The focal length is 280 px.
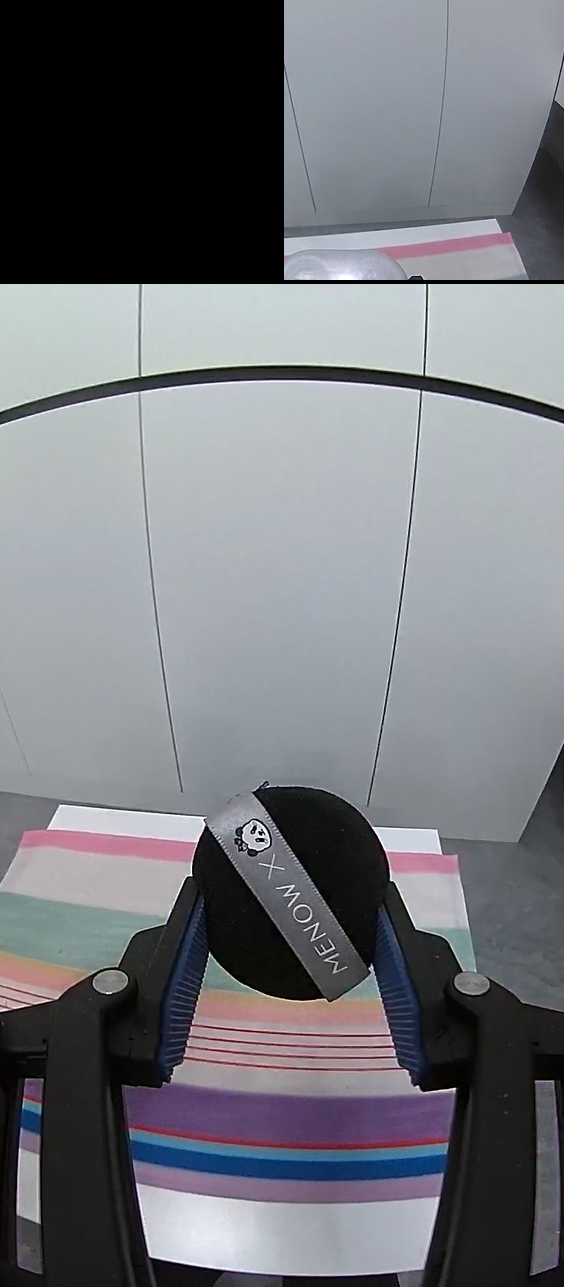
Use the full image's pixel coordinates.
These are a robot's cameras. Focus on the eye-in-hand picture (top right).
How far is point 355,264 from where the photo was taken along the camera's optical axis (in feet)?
0.323

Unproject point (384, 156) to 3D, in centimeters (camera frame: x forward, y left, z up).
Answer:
(97.8, 13.6, -5.8)

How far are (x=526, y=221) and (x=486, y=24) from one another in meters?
0.906

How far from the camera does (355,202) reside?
41.98 inches

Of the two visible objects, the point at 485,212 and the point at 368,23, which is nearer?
the point at 368,23

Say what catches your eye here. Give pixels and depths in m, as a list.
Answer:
- white sheet [385, 233]: 0.578 m

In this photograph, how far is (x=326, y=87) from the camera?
79.7 centimetres

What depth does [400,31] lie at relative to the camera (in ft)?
2.504

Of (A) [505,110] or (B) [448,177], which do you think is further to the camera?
(B) [448,177]

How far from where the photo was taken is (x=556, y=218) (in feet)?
4.345

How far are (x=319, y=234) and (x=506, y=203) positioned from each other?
841 mm

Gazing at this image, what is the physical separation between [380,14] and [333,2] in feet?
0.423

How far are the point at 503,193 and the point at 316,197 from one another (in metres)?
0.786

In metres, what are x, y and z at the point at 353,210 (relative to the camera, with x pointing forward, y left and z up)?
(1.090, 0.282, -0.285)

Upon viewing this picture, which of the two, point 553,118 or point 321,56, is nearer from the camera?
point 321,56

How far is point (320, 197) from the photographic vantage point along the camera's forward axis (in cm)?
101.7

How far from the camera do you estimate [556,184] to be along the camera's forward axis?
1.556 metres

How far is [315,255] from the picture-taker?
0.102 m
